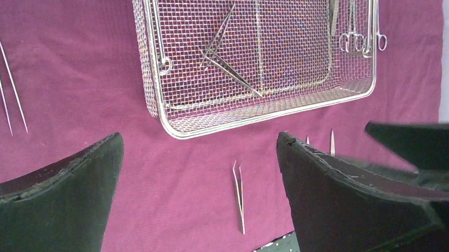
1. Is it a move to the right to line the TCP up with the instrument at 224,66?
Yes.
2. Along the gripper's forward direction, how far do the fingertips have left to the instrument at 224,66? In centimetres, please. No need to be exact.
18 centimetres along the approach axis.
